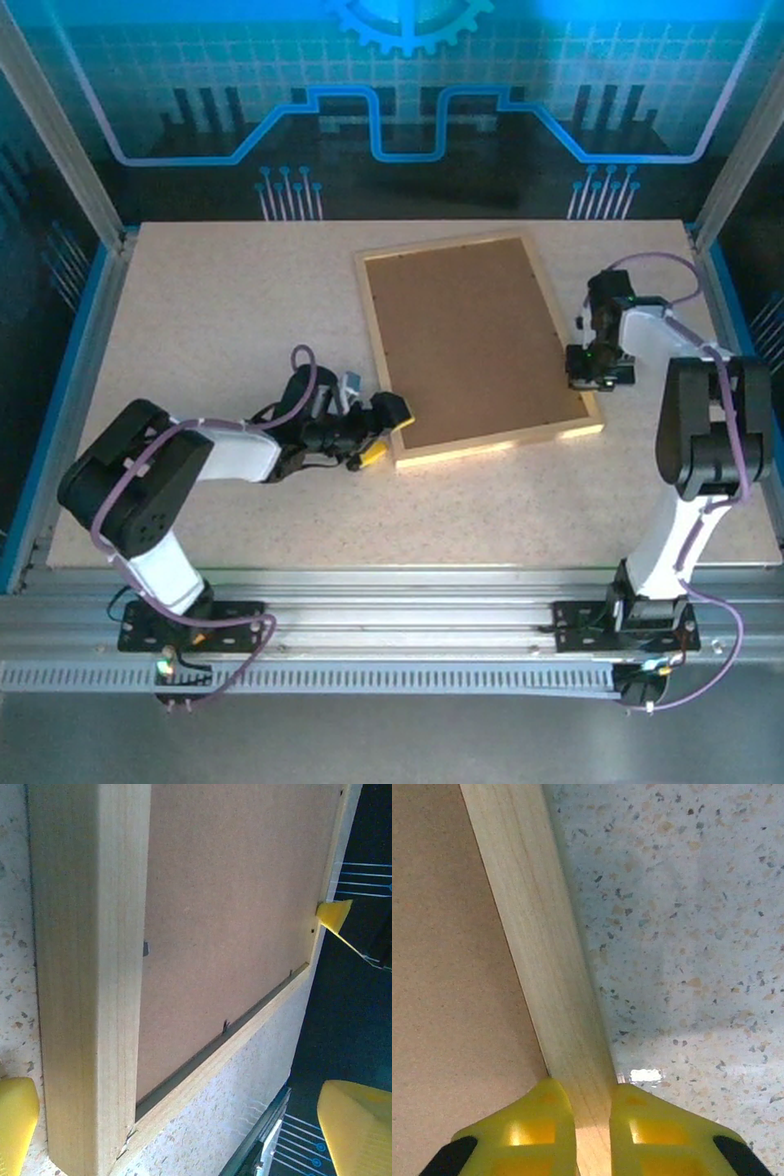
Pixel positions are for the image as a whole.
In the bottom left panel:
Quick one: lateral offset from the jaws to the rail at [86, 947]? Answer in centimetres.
Left: 2.2 cm

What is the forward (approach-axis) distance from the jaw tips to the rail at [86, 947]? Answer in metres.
Approx. 0.006 m

